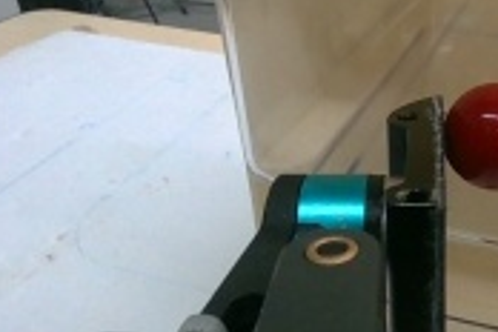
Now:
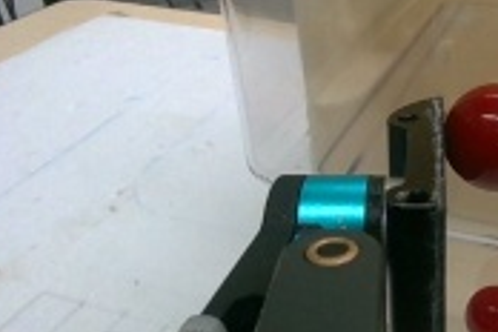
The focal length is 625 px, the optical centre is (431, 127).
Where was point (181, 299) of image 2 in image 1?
out of view
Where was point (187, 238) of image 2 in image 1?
[131, 294]
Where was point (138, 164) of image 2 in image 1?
[85, 203]
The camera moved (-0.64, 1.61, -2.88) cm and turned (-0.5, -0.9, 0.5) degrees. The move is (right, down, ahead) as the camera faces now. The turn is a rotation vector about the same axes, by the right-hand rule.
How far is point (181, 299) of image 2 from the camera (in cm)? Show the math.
Same point in image 1: out of view, so can't triangulate
Depth ≈ 25.3 cm
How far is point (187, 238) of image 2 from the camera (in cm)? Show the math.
Same point in image 1: (131, 294)
Lens distortion: small
Without the rotation = (131, 294) rotated by (0.5, 0.9, -0.5) degrees = (145, 290)
Disparity in y = 290 - 238 = 52 px
Pixels from centre = 290 - 127 = 163 px
Depth = (focal length · move down - pixels from centre · move ahead) / disparity = (625 · 1.61 - 163 · (-2.88)) / 52 = (1006.25 - (-469.44)) / 52 = 1475.69 / 52 = 28.4 cm
